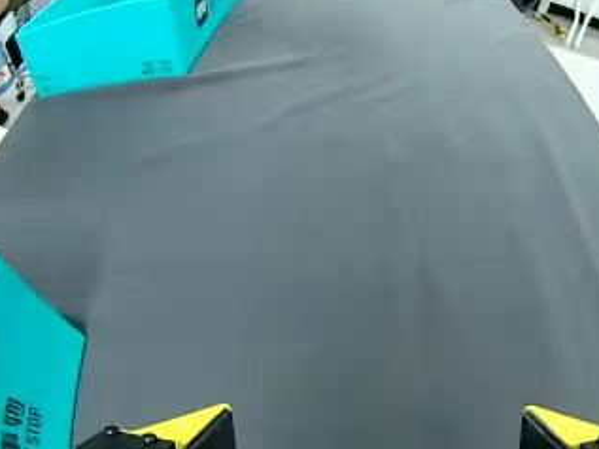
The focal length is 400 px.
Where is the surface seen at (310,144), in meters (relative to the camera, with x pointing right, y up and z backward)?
(0.011, 0.093, -0.457)

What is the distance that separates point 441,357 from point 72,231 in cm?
40.0

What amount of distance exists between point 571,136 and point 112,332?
2.050 feet

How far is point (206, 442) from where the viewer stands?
0.088 metres

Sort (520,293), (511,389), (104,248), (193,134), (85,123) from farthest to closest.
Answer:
(85,123)
(193,134)
(104,248)
(520,293)
(511,389)

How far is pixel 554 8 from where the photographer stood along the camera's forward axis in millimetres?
2656

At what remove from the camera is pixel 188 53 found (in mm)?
556

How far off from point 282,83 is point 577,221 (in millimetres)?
422

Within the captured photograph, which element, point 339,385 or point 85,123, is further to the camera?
point 85,123

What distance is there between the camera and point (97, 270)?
1.201 feet

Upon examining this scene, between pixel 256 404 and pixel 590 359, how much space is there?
0.305 m

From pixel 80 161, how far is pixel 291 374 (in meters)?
0.385

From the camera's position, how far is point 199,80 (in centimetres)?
55.2

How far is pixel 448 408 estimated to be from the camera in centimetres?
27.4

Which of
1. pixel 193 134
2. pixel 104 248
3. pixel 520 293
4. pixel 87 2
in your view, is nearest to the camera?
pixel 520 293

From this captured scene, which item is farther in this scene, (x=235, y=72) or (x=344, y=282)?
(x=235, y=72)

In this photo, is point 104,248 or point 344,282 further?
point 104,248

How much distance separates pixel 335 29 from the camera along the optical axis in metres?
0.645

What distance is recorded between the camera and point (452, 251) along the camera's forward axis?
362 mm

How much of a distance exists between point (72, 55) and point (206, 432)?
0.635m

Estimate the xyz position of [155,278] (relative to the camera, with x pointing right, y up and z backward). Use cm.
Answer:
(-13.7, -4.7, -35.9)

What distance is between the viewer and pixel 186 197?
417mm

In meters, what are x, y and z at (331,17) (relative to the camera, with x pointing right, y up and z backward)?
(0.043, 0.388, -0.676)
